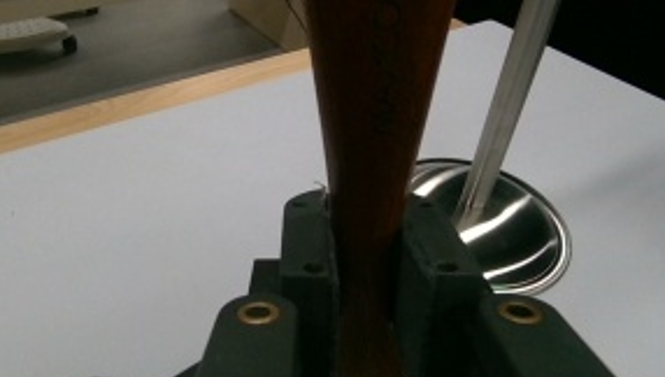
Along the camera's viewing axis, the handle at pixel (382, 75) is 0.071 m out.
Along the camera's viewing axis, the spot at pixel (615, 152) is 0.463 m out.
Along the camera's viewing axis, the spot at pixel (273, 168) is 0.408 m out.
